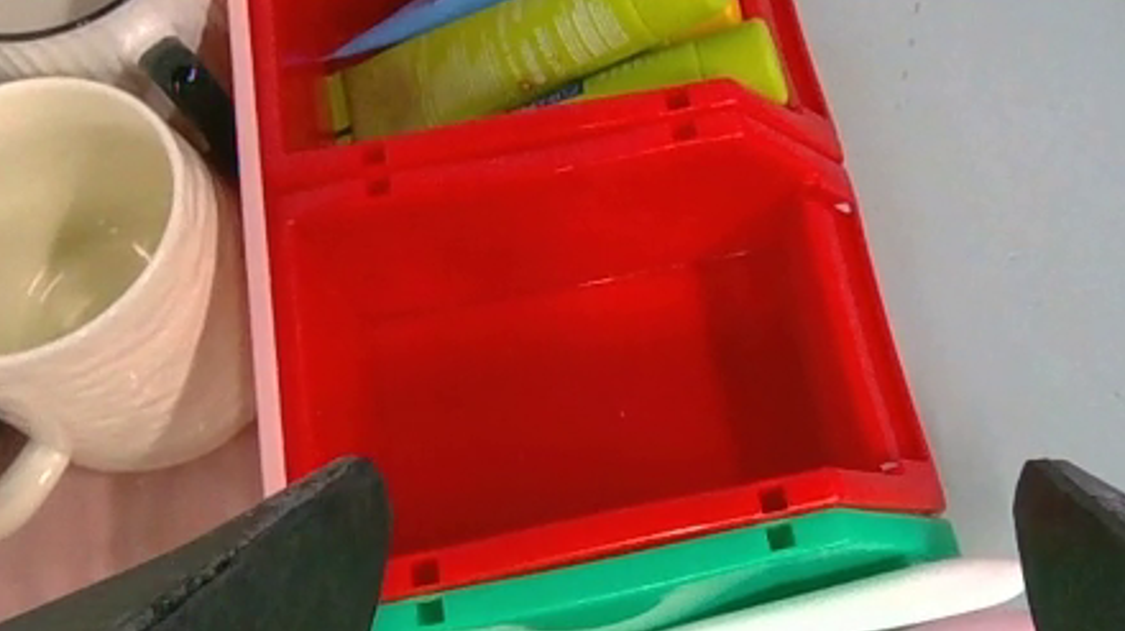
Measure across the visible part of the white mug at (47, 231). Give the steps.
True size ≈ 12.2 cm
Endpoints: (44, 80), (54, 483)
Apparent size = √((54 - 44)² + (483 - 80)²) = 403 px
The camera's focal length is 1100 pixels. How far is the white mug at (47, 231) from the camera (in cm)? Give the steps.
Depth = focal length · true size / apparent size = 1100 · 12.2 / 403 = 33.3 cm
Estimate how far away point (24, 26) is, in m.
0.343
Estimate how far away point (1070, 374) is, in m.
0.375
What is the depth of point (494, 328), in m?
0.376
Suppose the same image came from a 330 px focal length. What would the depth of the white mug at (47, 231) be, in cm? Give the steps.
Depth = focal length · true size / apparent size = 330 · 12.2 / 403 = 10.0 cm
